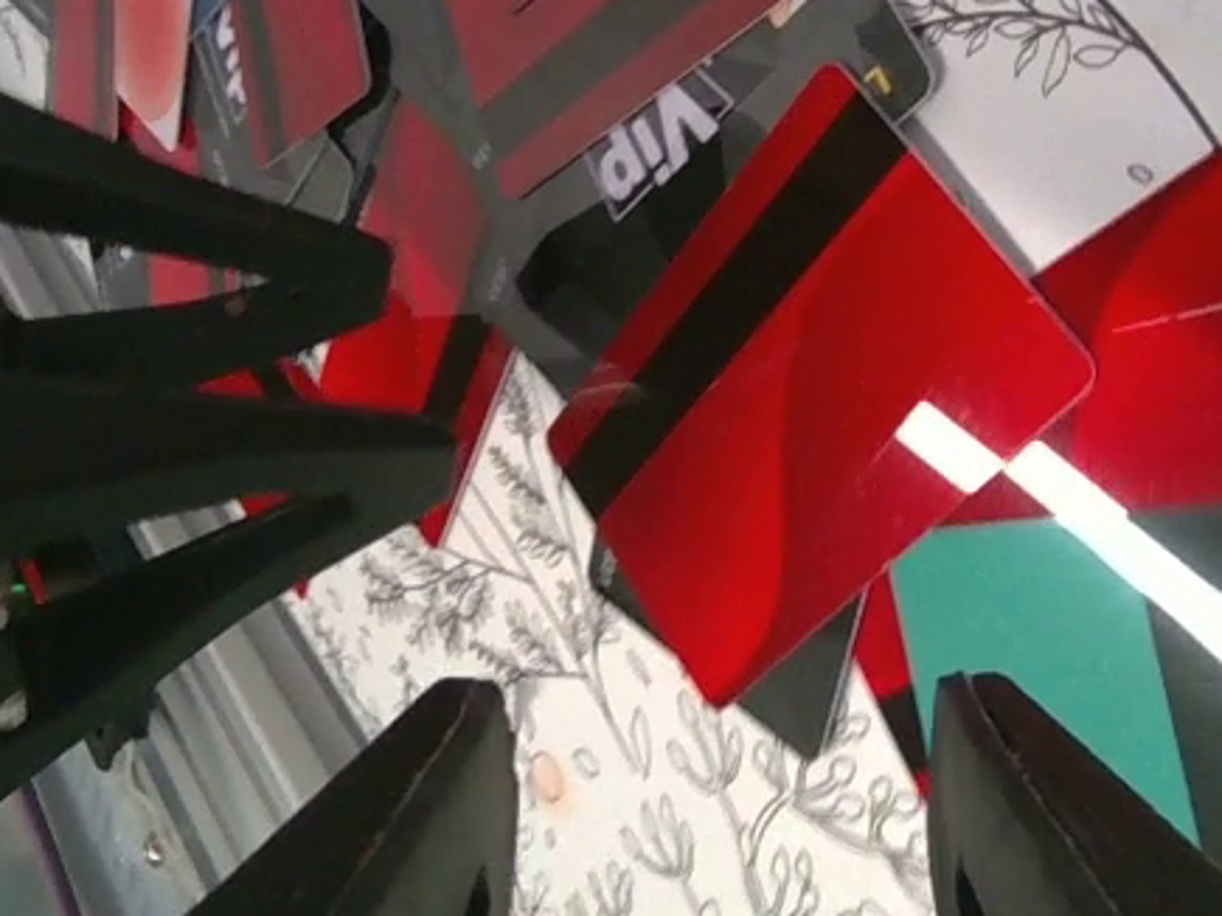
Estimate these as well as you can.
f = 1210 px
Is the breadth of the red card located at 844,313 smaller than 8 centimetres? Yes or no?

Yes

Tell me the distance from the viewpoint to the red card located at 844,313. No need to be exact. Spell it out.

Sixteen centimetres

